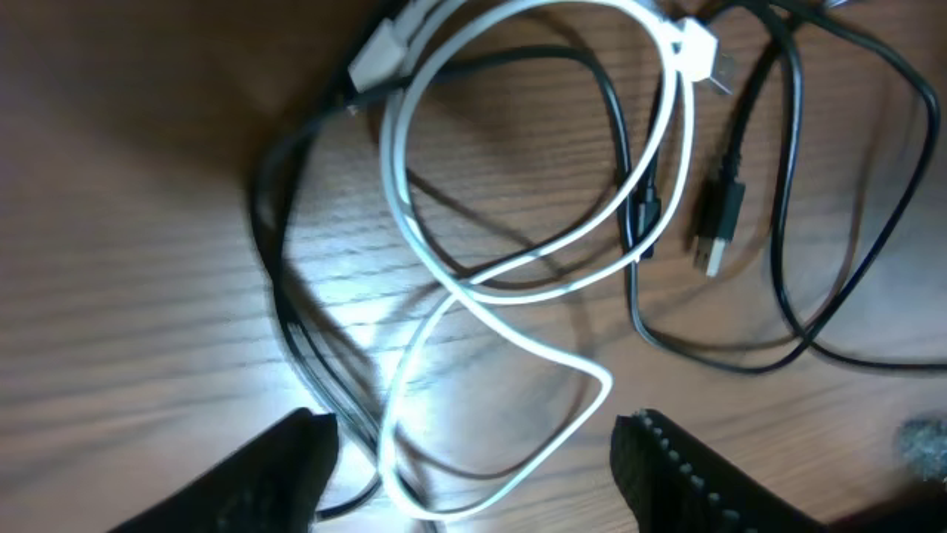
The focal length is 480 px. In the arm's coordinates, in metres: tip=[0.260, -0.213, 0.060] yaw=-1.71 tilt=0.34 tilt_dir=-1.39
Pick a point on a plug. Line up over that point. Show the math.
Plug: at (721, 199)
Where the gripper would land: (406, 298)
Error right in the picture ≈ 0.113 m
Error up in the picture ≈ 0.029 m
Picture right, in the arm's axes = (cos(yaw), sin(yaw)) = (cos(-1.71), sin(-1.71)) = (-0.139, -0.990)
Picture up, in the arm's axes = (-sin(yaw), cos(yaw)) = (0.990, -0.139)
Move = error right * picture right + error up * picture up = 0.113 * (-0.139, -0.990) + 0.029 * (0.990, -0.139) = (0.013, -0.116) m
Target = tip + move = (0.260, -0.213) + (0.013, -0.116) = (0.273, -0.329) m
Distance to move = sqrt(0.013^2 + (-0.116)^2) = 0.117 m
Lined up before moving (within 0.02 m)? 0.117 >= 0.02, so no
